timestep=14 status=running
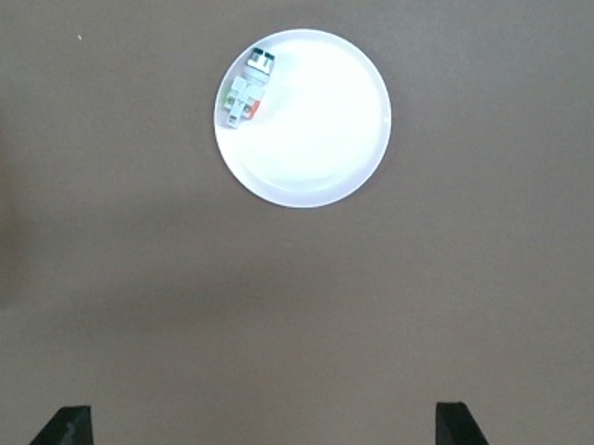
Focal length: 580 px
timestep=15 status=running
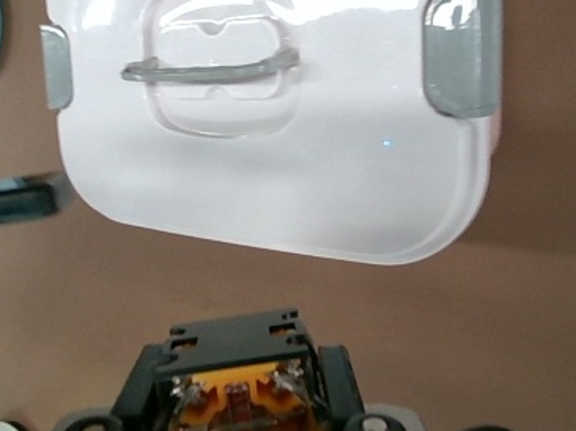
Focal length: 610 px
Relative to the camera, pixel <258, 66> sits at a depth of 33.4 cm.
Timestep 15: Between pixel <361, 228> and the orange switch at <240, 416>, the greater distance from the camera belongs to pixel <361, 228>.
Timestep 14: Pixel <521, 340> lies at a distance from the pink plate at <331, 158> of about 29.8 cm.
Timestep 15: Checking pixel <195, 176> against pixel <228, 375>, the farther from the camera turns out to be pixel <195, 176>.
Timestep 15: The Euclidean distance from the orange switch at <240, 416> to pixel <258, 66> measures 23.4 cm.
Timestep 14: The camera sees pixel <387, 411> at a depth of 67.7 cm.
